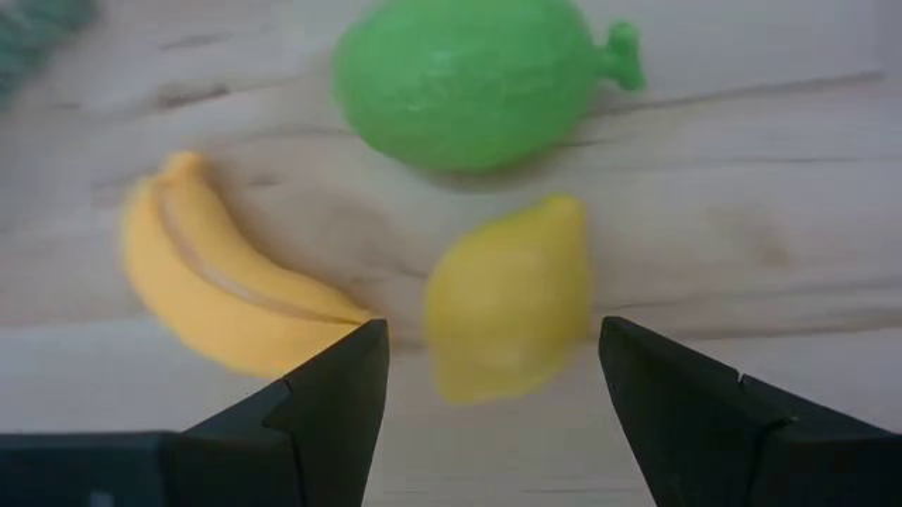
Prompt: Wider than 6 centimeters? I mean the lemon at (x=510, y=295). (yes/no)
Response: No

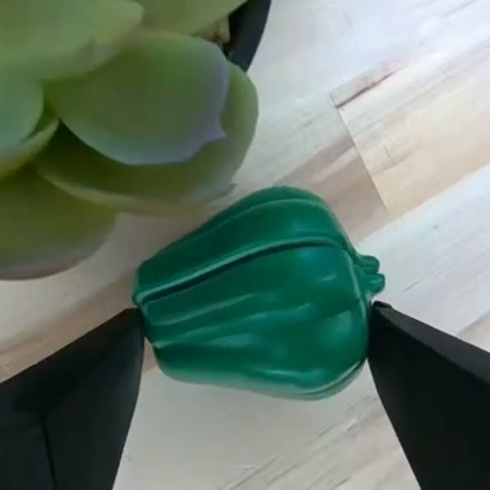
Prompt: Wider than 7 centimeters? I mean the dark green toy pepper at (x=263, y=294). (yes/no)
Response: No

